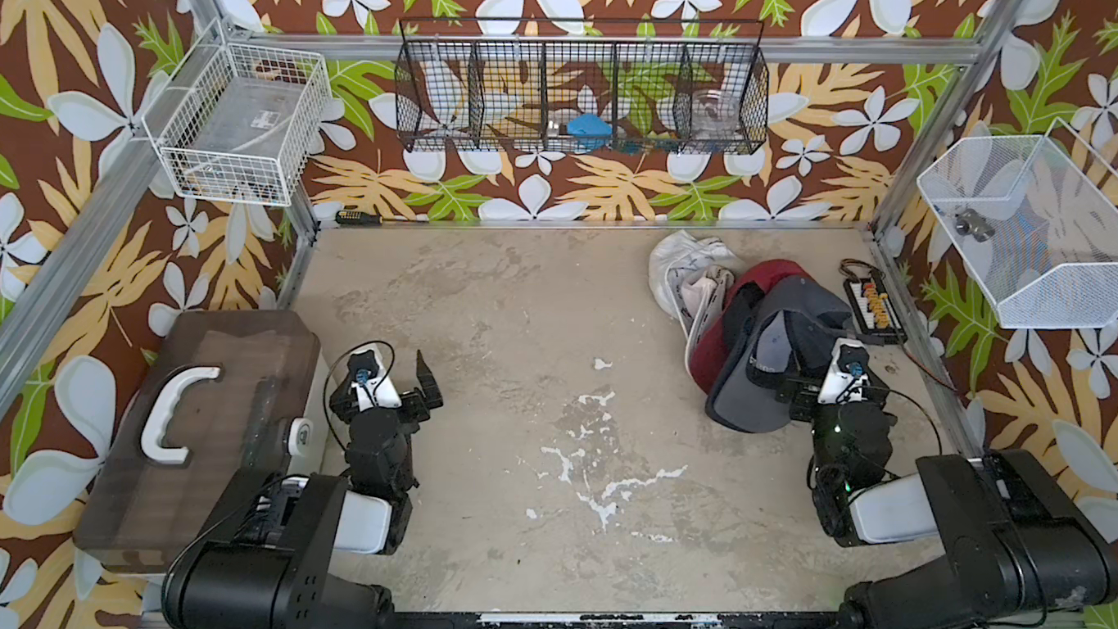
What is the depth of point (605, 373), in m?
1.017
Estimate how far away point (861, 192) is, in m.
1.212
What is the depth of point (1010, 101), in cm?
91.5
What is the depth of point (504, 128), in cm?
110.7
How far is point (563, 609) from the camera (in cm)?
79.2
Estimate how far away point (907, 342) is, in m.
1.056
